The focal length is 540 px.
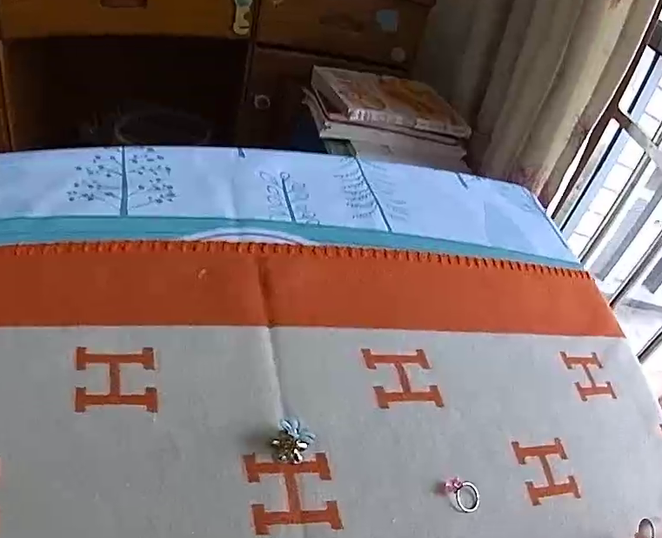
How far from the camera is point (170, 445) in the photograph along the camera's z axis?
25.5 centimetres

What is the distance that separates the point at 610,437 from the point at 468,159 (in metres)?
0.676

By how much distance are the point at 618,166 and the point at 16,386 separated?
3.447ft

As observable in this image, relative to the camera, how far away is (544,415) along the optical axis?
1.138 feet

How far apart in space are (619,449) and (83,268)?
1.332ft

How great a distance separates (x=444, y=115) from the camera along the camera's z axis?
934 millimetres

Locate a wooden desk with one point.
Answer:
(132, 41)

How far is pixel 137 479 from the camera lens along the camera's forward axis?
0.236 meters

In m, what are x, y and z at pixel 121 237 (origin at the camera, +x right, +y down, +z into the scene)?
(-0.145, -0.026, 0.358)

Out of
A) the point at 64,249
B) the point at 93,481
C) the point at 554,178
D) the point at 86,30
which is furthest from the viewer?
the point at 86,30

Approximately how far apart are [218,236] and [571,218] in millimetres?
868

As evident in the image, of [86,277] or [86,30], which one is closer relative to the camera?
[86,277]

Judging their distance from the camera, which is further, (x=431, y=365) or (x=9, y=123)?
(x=9, y=123)

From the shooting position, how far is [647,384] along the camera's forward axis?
413mm

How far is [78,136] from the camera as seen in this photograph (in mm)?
1222

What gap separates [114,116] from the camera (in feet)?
4.192

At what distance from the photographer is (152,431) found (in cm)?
25.8

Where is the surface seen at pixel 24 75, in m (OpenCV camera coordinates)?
(-0.618, -0.461, 0.979)
